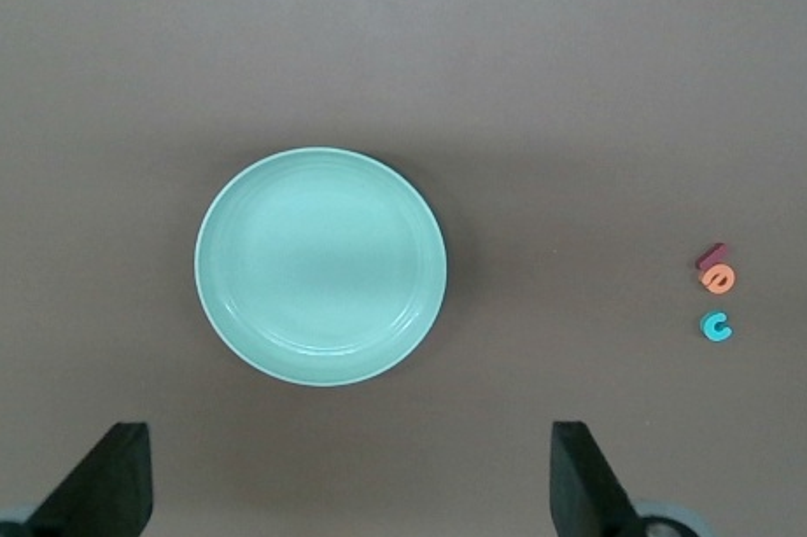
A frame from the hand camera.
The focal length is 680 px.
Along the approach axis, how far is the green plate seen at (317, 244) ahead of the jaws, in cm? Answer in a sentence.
Ignoring sideways offset, the green plate seen at (317, 244) is ahead of the fingertips along the approach axis by 38.3cm.

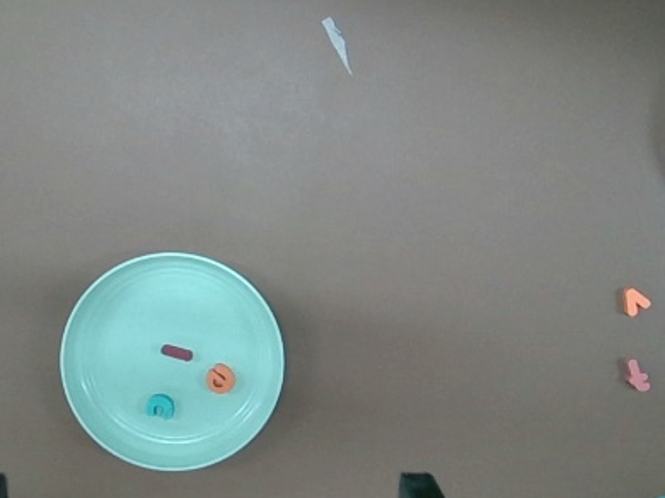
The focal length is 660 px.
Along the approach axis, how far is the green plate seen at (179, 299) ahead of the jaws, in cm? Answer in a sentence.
Ignoring sideways offset, the green plate seen at (179, 299) is ahead of the fingertips along the approach axis by 43.3cm.

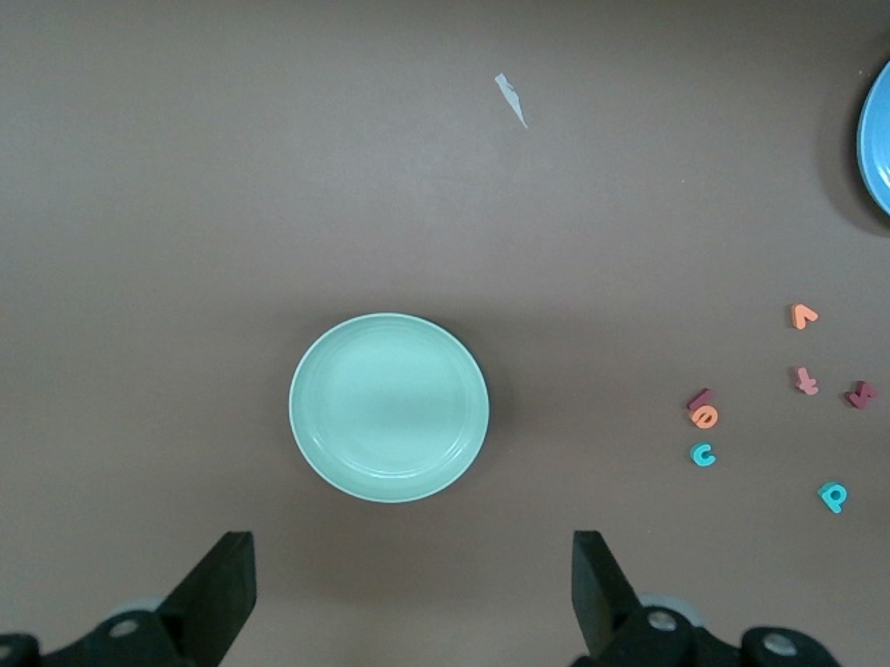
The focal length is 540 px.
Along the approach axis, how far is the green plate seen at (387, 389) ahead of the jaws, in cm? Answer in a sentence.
Ignoring sideways offset, the green plate seen at (387, 389) is ahead of the fingertips along the approach axis by 38.4cm.

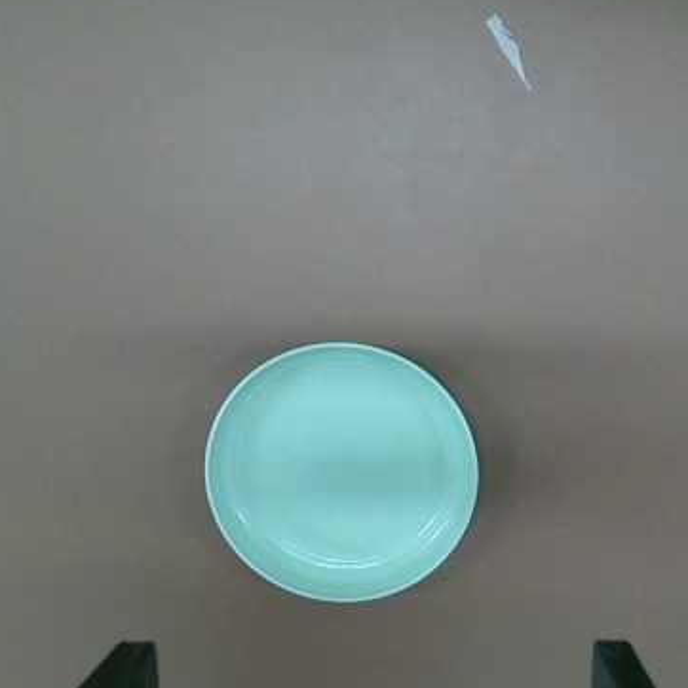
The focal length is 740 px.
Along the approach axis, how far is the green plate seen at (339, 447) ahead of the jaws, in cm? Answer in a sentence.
Ignoring sideways offset, the green plate seen at (339, 447) is ahead of the fingertips along the approach axis by 38.4cm.

